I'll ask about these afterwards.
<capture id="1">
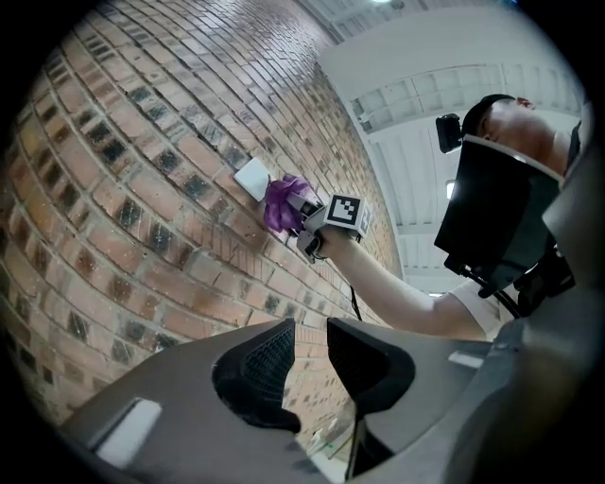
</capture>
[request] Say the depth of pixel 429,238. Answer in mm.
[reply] approx. 1811 mm
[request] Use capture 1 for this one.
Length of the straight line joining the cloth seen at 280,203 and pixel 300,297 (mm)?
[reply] approx. 299 mm
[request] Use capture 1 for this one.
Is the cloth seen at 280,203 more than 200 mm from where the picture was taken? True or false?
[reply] true
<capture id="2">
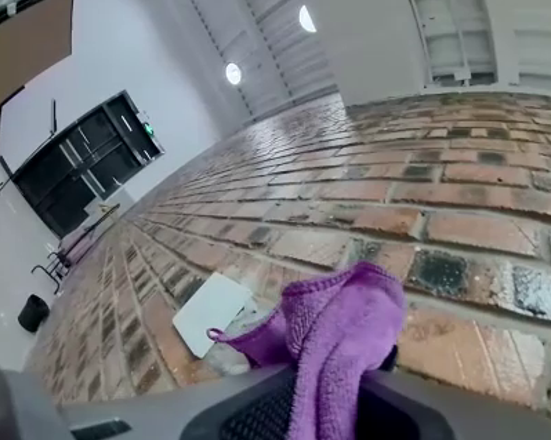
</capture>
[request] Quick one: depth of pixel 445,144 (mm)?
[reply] approx. 297 mm
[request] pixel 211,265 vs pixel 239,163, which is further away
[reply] pixel 239,163
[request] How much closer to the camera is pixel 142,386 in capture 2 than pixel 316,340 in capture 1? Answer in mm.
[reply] 312 mm
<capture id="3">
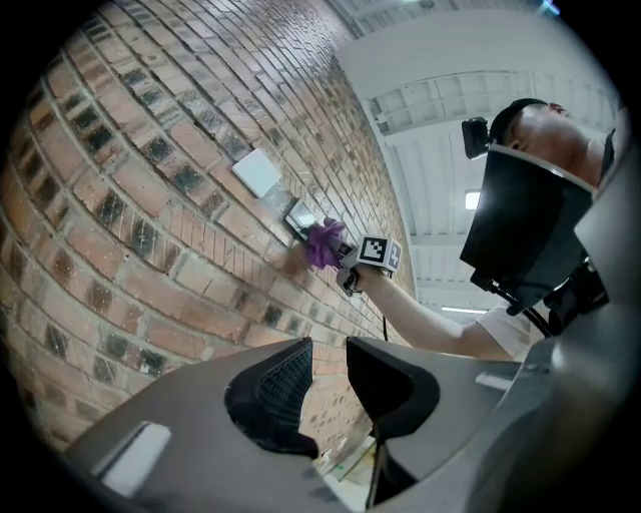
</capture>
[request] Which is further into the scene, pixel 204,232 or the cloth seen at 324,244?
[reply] the cloth seen at 324,244
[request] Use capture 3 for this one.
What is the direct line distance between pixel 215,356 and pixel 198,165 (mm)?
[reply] approx. 373 mm
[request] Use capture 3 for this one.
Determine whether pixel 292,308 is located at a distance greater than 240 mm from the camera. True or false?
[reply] true
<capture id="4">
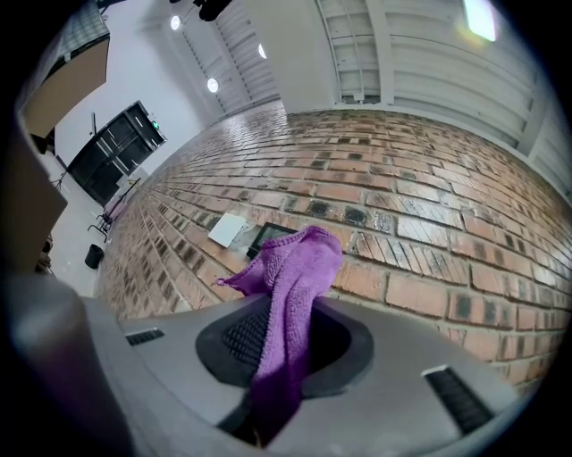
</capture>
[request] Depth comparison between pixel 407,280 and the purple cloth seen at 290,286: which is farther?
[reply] pixel 407,280
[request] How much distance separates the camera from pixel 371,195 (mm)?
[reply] approx. 276 mm
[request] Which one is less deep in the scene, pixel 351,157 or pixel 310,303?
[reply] pixel 310,303
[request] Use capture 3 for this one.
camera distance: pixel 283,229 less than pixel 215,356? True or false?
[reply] false
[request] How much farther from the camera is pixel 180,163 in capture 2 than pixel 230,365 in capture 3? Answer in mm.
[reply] 5282 mm
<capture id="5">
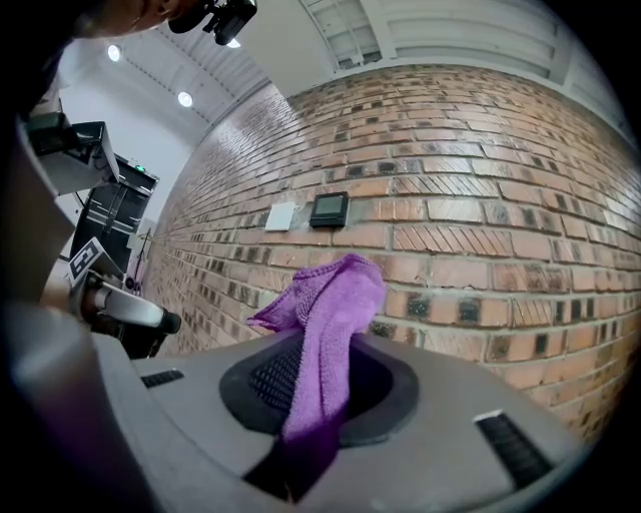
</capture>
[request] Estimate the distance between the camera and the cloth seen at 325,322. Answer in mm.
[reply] approx. 90 mm
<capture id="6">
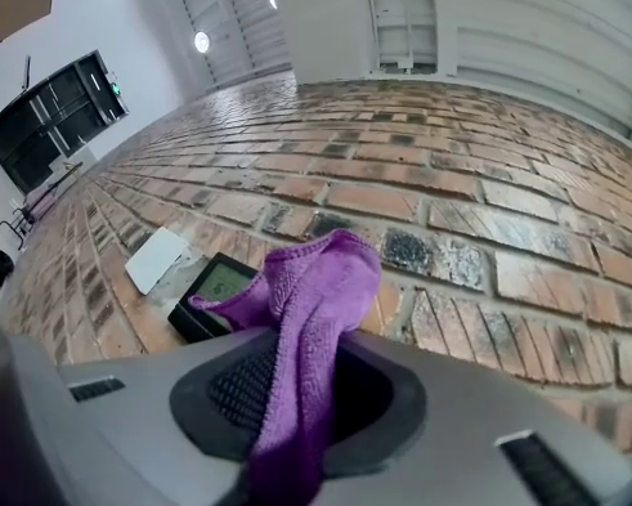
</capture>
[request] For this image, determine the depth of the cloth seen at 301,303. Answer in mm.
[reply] approx. 97 mm
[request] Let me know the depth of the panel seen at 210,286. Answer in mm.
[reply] approx. 174 mm
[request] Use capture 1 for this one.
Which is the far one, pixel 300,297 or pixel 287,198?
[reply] pixel 300,297
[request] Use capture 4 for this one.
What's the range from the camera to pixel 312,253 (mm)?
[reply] approx. 104 mm
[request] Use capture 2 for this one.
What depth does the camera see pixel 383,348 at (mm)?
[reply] approx. 79 mm
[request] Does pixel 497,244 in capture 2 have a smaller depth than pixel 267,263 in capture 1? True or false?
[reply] true
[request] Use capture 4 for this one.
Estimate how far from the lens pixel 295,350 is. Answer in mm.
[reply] approx. 69 mm
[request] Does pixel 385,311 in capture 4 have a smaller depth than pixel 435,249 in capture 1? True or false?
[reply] true
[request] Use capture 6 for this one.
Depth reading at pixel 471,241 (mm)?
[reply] approx. 167 mm
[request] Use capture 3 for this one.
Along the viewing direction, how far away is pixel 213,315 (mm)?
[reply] approx. 240 mm
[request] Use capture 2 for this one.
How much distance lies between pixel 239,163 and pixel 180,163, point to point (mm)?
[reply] approx. 5066 mm
